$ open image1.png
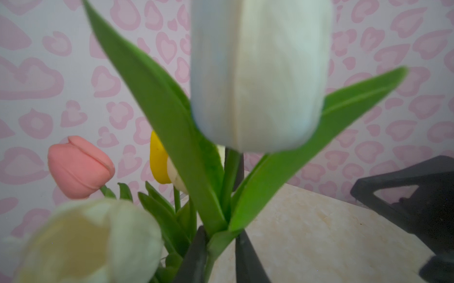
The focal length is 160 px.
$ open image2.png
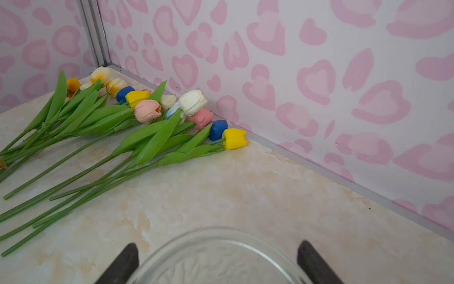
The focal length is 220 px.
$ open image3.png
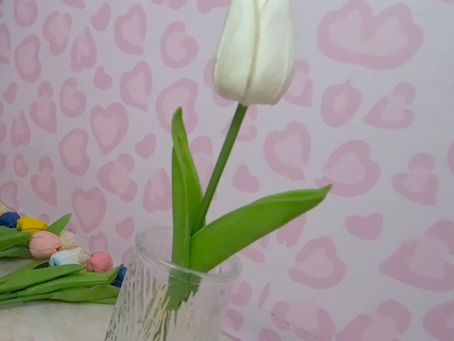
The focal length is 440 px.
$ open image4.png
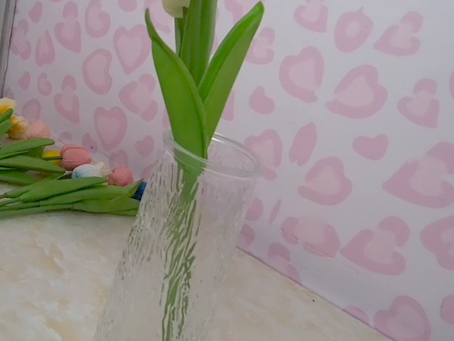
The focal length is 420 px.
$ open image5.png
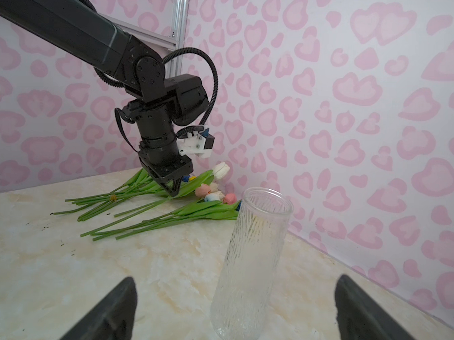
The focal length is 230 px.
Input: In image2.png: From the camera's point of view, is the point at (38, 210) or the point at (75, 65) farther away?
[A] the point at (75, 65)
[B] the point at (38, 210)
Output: [A]
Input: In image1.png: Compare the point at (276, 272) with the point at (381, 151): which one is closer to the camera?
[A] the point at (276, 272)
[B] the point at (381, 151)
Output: [A]
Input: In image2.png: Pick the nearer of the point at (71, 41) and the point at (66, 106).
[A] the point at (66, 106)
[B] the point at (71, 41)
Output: [A]
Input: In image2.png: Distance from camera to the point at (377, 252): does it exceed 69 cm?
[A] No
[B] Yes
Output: [A]
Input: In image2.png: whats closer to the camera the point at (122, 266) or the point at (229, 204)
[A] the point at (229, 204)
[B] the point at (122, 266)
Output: [B]
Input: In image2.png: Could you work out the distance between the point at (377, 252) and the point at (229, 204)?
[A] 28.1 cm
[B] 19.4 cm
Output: [B]
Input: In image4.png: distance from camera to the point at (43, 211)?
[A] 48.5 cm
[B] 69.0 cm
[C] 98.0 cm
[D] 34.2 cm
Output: [A]
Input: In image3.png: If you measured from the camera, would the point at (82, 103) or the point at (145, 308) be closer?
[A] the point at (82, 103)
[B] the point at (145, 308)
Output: [B]
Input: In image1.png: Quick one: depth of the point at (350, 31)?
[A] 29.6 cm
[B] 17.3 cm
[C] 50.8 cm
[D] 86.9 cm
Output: [C]
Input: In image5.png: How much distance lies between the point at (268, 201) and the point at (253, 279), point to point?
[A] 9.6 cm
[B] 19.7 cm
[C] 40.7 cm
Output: [A]
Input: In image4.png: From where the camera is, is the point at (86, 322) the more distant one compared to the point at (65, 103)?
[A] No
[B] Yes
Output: [A]
